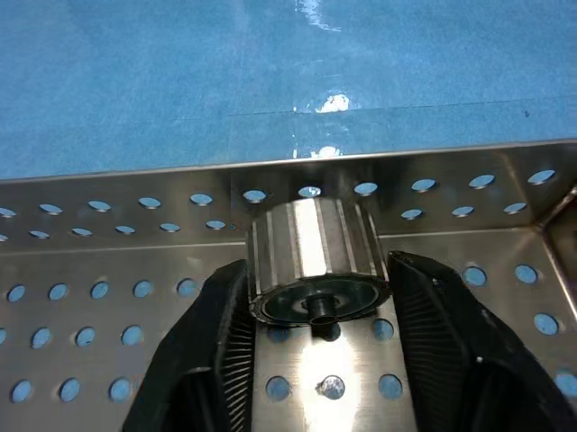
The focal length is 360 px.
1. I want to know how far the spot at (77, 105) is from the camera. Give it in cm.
19.3 cm.
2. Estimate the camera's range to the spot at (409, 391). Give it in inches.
3.8 in.
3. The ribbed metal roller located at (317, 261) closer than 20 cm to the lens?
Yes.
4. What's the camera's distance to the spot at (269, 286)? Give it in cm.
8.7 cm.
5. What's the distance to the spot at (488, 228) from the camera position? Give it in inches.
4.7 in.
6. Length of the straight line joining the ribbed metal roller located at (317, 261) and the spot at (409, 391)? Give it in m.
0.048 m.
